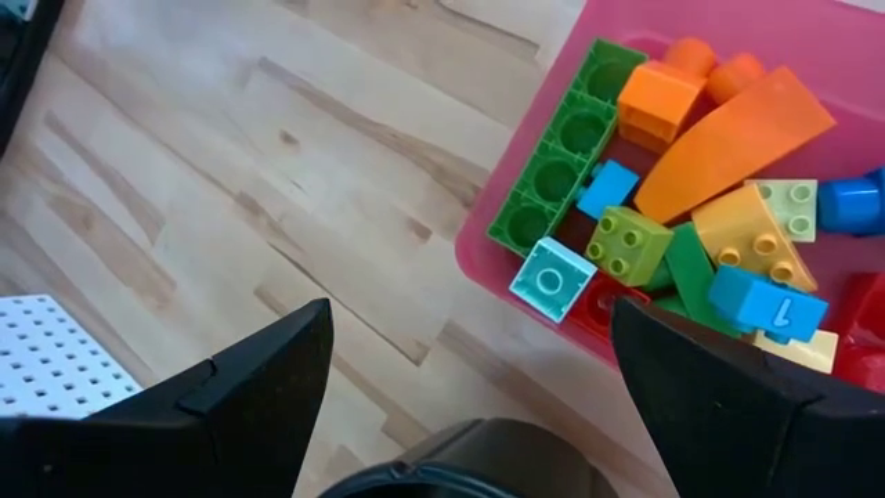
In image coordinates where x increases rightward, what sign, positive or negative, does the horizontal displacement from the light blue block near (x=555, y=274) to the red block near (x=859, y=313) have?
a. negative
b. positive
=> b. positive
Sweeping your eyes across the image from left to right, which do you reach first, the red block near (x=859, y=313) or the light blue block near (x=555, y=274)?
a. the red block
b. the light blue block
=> b. the light blue block
